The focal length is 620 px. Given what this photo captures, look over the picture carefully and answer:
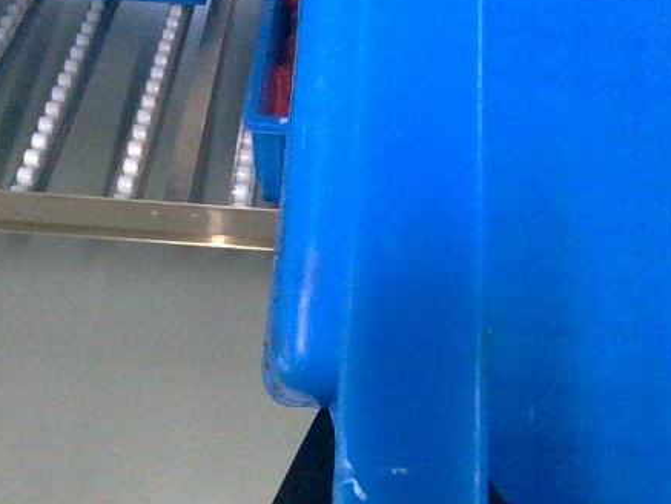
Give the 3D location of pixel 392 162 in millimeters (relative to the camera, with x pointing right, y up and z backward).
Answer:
(6, 10, -68)

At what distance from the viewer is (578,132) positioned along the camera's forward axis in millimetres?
250

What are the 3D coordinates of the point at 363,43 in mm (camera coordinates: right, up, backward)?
(3, 23, -71)

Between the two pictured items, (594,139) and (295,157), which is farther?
(594,139)

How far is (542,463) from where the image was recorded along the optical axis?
0.676ft

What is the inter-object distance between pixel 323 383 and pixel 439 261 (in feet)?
0.059

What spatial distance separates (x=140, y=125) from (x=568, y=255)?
91.0cm

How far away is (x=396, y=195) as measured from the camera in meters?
0.067

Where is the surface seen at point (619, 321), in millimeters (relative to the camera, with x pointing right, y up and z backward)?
(103, -26, -226)

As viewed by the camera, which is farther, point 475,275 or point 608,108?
point 608,108

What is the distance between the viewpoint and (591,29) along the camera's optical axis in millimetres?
264

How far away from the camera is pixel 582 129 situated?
25.1 cm

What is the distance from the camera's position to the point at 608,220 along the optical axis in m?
0.239

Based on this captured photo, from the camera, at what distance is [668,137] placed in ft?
0.823

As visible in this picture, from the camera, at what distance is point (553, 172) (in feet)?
0.804

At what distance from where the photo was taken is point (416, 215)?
0.067 m

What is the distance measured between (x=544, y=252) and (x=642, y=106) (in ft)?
0.251

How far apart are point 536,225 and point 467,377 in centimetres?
18.7

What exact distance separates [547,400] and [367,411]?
17.1 centimetres

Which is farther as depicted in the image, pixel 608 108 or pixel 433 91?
pixel 608 108

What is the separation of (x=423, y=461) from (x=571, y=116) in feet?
0.729
